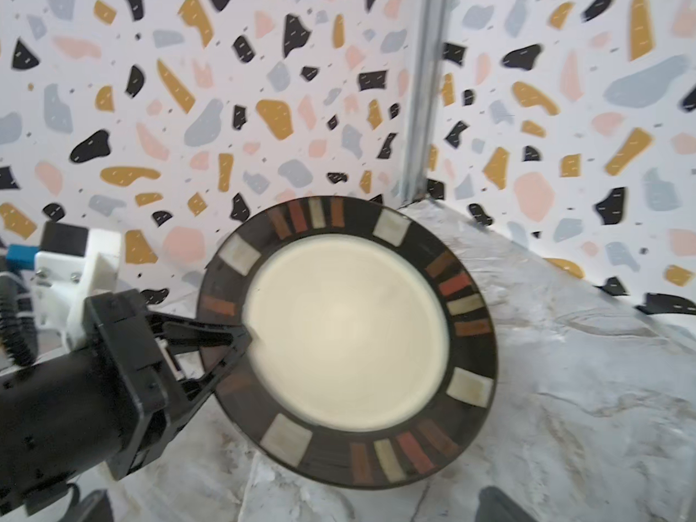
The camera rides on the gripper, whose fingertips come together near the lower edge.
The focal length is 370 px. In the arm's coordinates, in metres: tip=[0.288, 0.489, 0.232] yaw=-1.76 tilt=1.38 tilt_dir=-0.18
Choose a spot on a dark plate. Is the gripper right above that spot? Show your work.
Dark plate: pixel (382, 458)
Where the gripper would land: below the image
Gap right in the image ≈ 0.048 m
Gap up in the image ≈ 0.078 m
Image right, in the arm's axes = (cos(yaw), sin(yaw)) = (cos(-1.76), sin(-1.76)) = (-0.188, -0.982)
Image up, in the arm's axes = (-sin(yaw), cos(yaw)) = (0.982, -0.188)
Move = gap right × image right + gap up × image up = 0.048 × (-0.188, -0.982) + 0.078 × (0.982, -0.188) = (0.068, -0.062) m
Goal = tip + move = (0.288, 0.489) + (0.068, -0.062) = (0.356, 0.427) m
Length of the move = √(0.068² + (-0.062)²) = 0.092 m
Lined up (within 0.02 m)? 0.092 ≥ 0.02, so no
